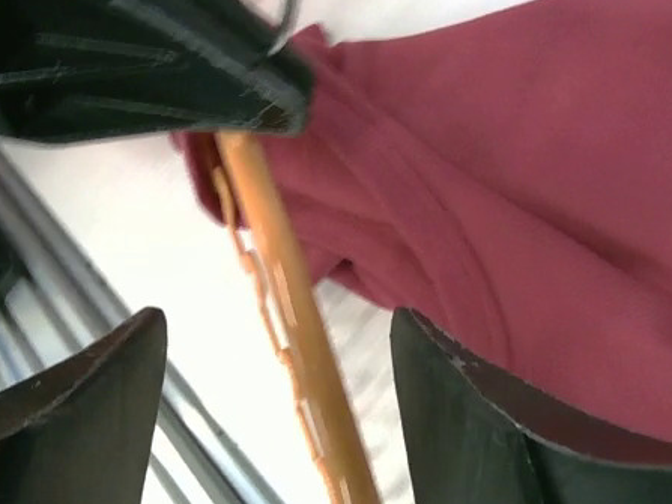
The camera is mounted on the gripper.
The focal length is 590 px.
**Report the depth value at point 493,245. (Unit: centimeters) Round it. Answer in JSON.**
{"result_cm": 24}

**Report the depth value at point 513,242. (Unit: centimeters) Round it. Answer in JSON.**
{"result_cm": 24}

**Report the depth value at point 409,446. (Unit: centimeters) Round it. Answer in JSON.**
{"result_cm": 13}

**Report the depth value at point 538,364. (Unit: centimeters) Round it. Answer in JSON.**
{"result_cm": 23}

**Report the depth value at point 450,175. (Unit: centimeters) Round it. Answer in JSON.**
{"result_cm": 25}

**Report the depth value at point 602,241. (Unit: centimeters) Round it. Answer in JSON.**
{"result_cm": 23}

